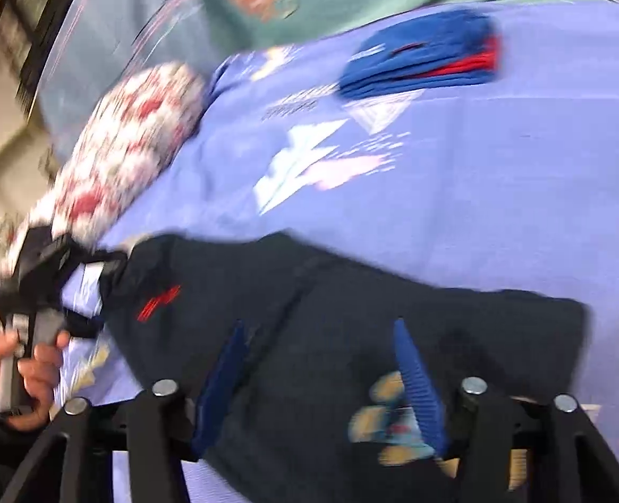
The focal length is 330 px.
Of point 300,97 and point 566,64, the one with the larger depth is point 300,97.
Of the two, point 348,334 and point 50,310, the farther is point 50,310.
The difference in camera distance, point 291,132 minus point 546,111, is 8.1 inches.
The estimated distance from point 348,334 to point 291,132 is 14.0 inches.
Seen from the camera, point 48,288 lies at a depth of 10.5 inches.
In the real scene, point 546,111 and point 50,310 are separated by 22.0 inches, point to point.
